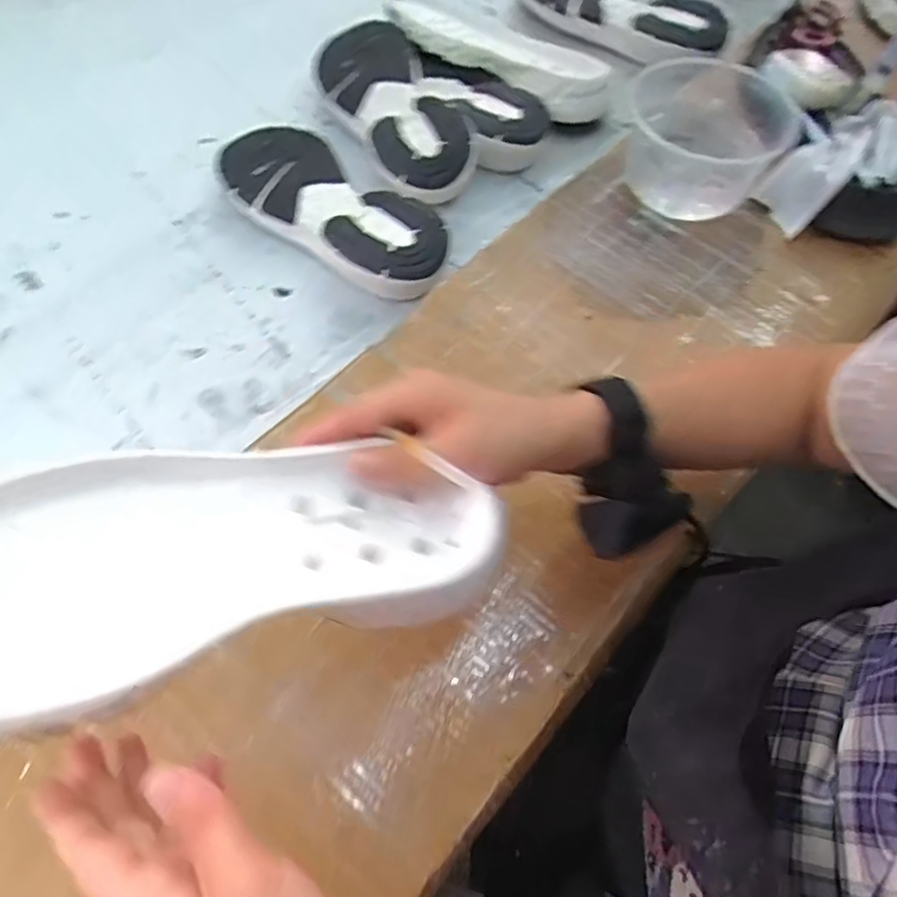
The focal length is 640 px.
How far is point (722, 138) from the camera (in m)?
0.520
